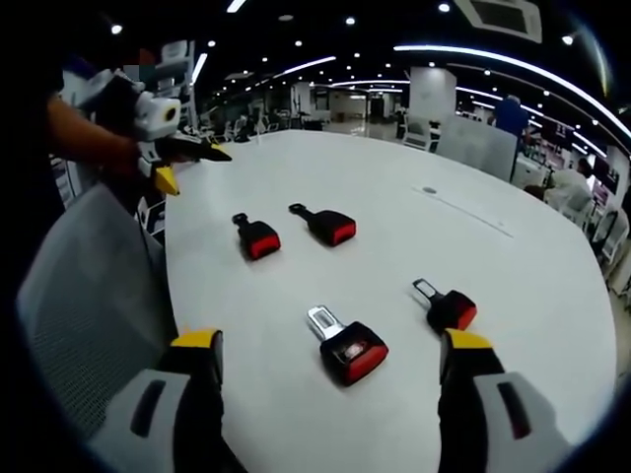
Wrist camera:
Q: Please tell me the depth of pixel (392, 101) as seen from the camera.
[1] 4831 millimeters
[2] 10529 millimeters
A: [1] 4831 millimeters
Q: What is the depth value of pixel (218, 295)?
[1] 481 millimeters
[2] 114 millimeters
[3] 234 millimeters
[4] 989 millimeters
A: [3] 234 millimeters
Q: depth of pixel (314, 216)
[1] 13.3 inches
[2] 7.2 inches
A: [1] 13.3 inches
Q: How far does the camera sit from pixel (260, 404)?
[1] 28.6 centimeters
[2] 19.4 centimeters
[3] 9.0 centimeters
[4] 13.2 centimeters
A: [4] 13.2 centimeters
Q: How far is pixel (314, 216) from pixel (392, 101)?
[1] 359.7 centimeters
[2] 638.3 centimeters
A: [2] 638.3 centimeters
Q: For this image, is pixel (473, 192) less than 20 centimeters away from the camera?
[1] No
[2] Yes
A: [1] No
